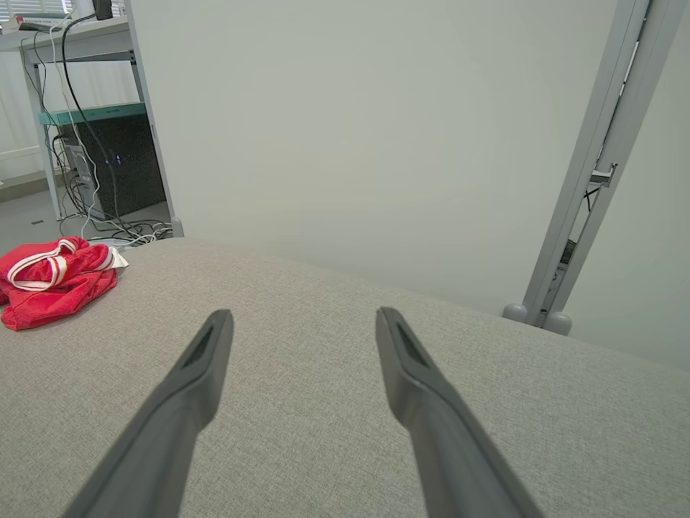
- the point at (x=550, y=152) camera range (m): 0.59
- the point at (x=38, y=310) camera range (m): 0.36
- the point at (x=407, y=380) camera range (m): 0.08
- the point at (x=123, y=48) camera range (m): 0.97
